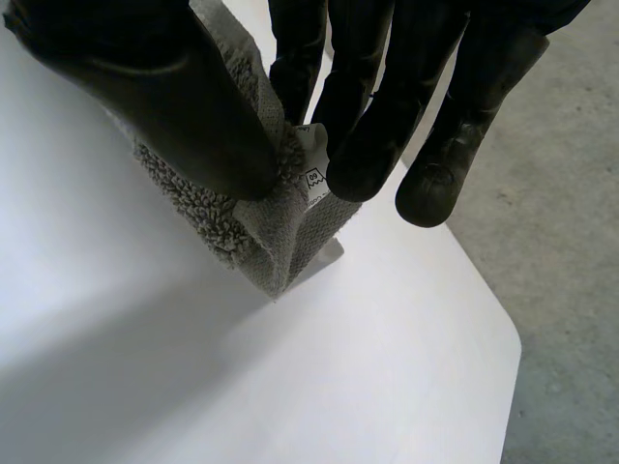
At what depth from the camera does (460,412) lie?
43.7cm

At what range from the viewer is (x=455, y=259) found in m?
0.649

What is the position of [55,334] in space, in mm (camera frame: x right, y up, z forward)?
(-143, -61, 216)

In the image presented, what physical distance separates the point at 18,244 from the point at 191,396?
14.2 cm

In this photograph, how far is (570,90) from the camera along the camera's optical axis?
1.808 ft

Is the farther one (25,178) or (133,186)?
(133,186)

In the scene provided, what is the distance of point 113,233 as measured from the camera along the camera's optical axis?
0.268 metres

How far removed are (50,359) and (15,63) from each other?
0.224 m

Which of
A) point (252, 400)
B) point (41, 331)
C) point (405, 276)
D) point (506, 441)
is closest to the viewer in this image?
point (41, 331)

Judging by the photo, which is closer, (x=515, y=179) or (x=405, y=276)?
(x=405, y=276)

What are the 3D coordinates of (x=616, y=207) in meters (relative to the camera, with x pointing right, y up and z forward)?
(0.460, 0.032, 0.559)

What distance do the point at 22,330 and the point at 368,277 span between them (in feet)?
1.082

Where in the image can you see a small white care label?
(313, 177)

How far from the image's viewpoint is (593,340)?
62.4cm

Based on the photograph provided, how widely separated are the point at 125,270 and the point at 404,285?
34.4cm

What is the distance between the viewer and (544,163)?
1.951ft

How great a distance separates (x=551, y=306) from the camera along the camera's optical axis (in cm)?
64.6

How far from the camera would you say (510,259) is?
661 mm
